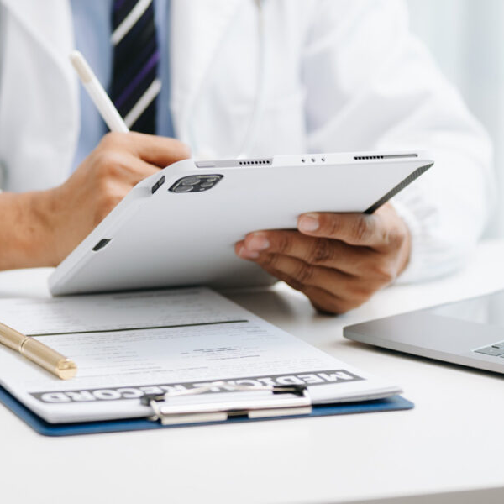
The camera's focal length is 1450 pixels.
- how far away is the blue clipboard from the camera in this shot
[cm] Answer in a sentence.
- Relative to the camera, the blue clipboard sits at a depth of 79.3 centimetres.
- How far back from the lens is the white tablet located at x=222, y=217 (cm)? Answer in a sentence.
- From the viewpoint of this photo, the white tablet located at x=222, y=217 is 96.2 centimetres away.
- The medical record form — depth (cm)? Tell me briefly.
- The depth of the medical record form is 90.7 centimetres.
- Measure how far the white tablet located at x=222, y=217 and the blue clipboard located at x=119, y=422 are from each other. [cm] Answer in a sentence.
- The estimated distance from the blue clipboard located at x=119, y=422 to the white tablet located at x=222, y=217 is 21.5 centimetres.
